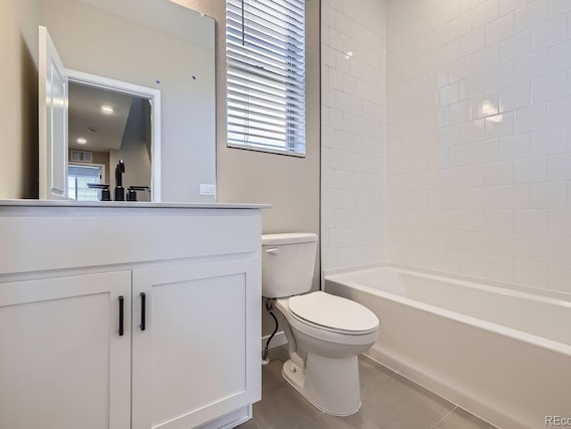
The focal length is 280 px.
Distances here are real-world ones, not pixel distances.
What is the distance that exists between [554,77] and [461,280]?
4.20 feet

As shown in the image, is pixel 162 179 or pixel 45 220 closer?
pixel 45 220

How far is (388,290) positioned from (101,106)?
222 centimetres

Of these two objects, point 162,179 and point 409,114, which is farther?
point 409,114

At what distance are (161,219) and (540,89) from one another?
206 centimetres

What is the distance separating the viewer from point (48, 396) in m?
0.78

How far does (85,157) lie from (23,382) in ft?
2.97

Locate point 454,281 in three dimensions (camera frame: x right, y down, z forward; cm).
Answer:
(115, 46, 189)

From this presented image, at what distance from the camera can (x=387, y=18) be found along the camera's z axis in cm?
235

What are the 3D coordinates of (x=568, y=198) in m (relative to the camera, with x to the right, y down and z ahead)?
(1.50, -0.09, 1.46)

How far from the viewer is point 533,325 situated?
1523 mm

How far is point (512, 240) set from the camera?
1.67 m

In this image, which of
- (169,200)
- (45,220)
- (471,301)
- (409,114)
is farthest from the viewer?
(409,114)

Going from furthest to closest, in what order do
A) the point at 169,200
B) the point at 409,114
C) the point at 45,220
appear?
the point at 409,114 → the point at 169,200 → the point at 45,220

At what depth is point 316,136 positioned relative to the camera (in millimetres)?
2006

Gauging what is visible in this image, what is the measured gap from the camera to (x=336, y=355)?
1244 millimetres

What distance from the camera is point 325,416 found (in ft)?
4.13

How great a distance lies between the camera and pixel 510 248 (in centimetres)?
168

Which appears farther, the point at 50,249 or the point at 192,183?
the point at 192,183

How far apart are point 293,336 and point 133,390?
2.90 ft

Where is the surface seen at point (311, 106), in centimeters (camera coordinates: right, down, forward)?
(19, -76, 198)

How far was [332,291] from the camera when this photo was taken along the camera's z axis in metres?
2.01

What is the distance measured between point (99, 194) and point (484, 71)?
2335mm
